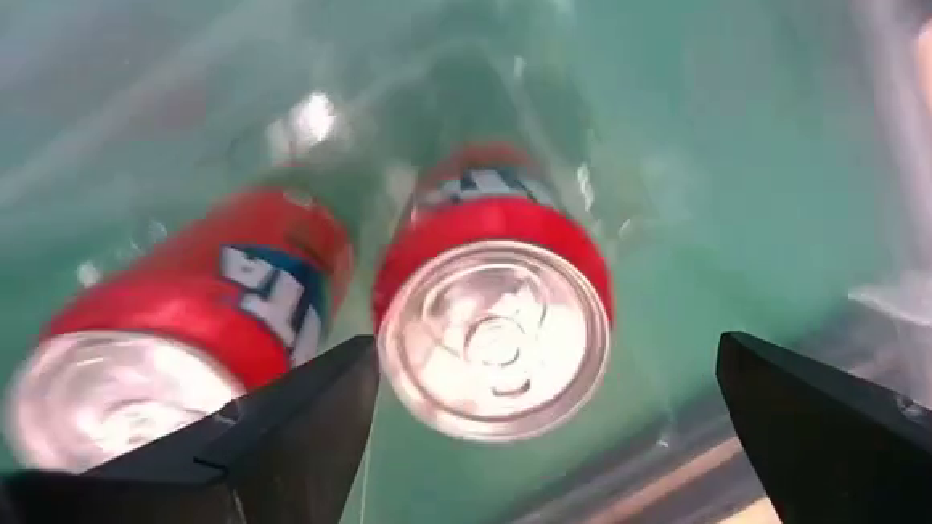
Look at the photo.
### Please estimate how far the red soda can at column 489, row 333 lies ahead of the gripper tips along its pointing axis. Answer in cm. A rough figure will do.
2 centimeters

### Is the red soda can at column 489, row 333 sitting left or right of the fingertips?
left

